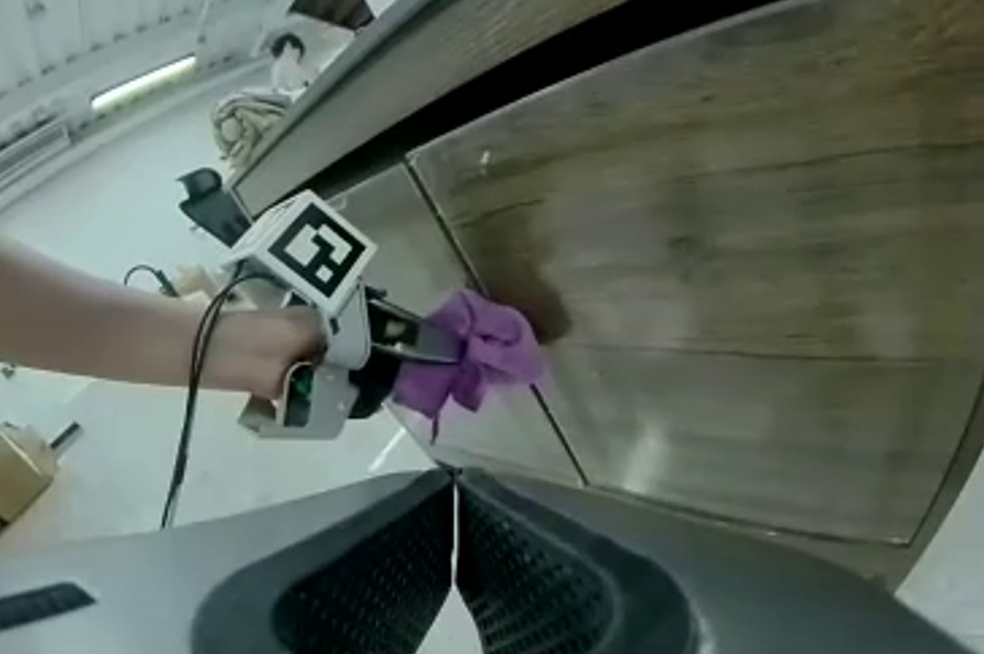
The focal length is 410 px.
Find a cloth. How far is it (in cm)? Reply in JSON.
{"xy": [501, 358], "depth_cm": 34.7}
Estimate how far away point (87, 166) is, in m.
3.655
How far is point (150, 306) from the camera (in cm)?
21.2
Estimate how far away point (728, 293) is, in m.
0.221
